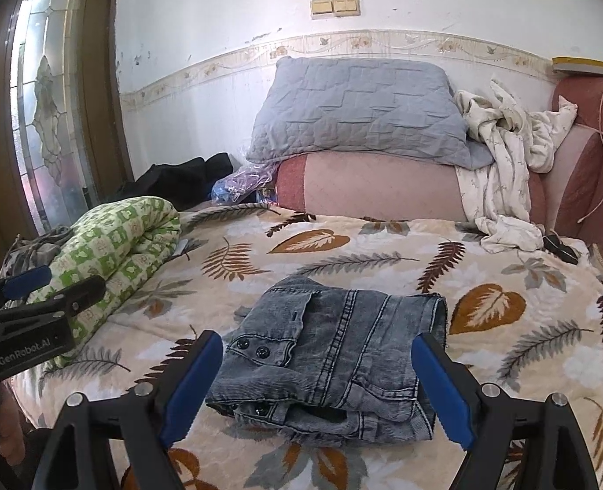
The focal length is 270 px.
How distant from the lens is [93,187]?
93.7 cm

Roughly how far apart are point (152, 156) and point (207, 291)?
103.9cm

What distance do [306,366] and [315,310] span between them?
2.79 inches

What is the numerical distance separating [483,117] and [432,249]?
1.279 ft

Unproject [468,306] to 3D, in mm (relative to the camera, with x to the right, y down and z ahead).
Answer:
(268, 96, 366)

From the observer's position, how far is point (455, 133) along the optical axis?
540 millimetres

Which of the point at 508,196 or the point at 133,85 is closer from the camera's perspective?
the point at 508,196

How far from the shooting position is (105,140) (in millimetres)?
956

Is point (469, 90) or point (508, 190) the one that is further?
point (469, 90)

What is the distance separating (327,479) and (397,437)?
0.079 m

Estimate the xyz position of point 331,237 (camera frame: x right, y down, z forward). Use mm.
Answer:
(69, -17, 621)

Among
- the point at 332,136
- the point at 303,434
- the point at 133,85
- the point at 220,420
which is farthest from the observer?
the point at 133,85

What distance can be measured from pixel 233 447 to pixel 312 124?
691 mm

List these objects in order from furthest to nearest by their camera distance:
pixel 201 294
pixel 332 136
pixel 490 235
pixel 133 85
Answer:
pixel 133 85
pixel 332 136
pixel 490 235
pixel 201 294

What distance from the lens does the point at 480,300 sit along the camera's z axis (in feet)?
1.219

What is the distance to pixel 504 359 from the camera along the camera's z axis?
262mm

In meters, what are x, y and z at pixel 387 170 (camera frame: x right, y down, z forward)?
(0.218, -0.193, 0.652)

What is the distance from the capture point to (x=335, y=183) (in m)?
0.693

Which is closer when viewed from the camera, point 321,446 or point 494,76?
point 321,446

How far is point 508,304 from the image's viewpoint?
34.8cm

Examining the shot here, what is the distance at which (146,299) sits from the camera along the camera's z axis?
460mm

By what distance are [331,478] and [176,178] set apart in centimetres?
84.8

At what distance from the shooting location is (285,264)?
53.4 centimetres
